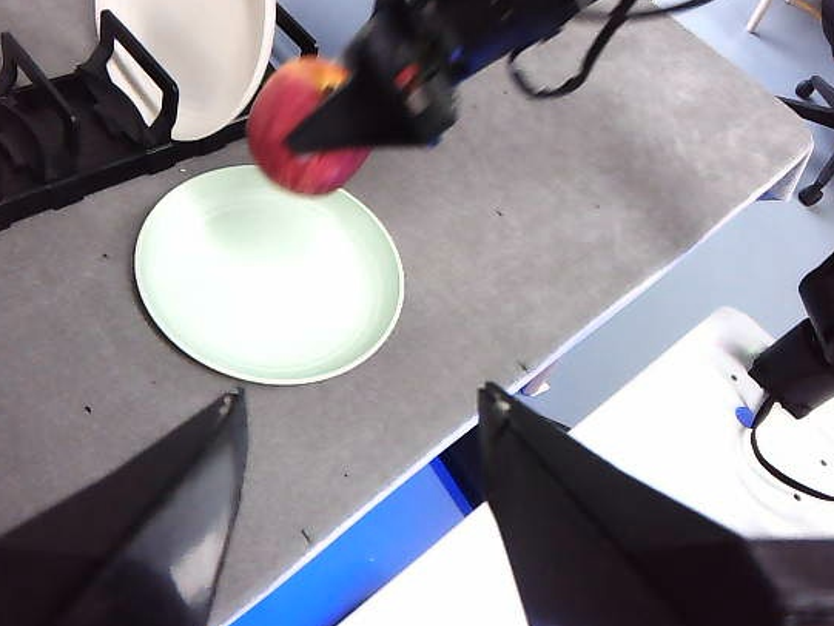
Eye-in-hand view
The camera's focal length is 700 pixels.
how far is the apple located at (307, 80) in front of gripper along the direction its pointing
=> 285 millimeters
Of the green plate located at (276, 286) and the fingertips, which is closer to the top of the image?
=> the green plate located at (276, 286)
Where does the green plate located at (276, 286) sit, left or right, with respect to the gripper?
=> left
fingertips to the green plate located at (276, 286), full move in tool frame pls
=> left by 67 millimeters, down by 128 millimeters, forward by 380 millimeters
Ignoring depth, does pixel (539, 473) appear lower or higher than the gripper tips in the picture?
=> lower
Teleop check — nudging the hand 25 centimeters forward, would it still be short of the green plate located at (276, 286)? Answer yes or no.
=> yes
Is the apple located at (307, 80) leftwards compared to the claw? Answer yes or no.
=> yes
